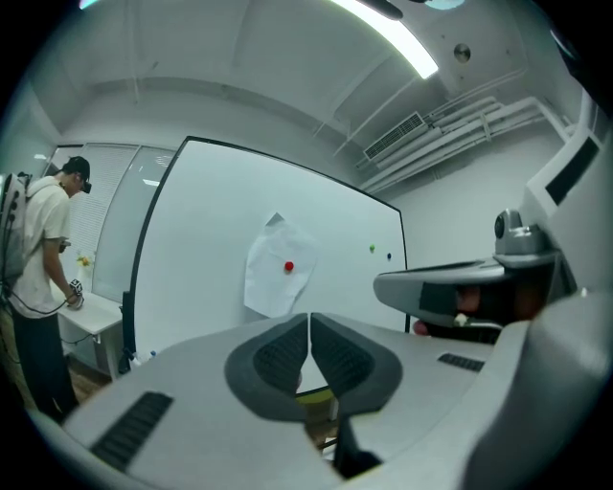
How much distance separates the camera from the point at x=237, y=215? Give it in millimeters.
416 millimeters

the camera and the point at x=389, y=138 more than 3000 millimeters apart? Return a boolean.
false

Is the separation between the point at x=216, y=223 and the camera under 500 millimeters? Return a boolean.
true

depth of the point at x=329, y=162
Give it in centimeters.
200.5 centimeters

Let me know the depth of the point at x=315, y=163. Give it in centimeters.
185.5 centimeters

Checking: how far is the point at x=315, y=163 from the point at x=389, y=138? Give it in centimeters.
102.8 centimeters

